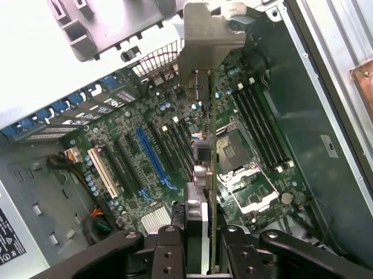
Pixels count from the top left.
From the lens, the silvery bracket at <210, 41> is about 9.8 cm away.
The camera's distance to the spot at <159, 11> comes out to 37.4 cm.
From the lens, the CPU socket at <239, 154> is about 37.6 cm away.
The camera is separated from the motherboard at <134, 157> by 37.4 cm.
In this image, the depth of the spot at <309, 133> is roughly 29.3 cm.
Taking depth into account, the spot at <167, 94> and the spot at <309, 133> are 21.2 cm apart.
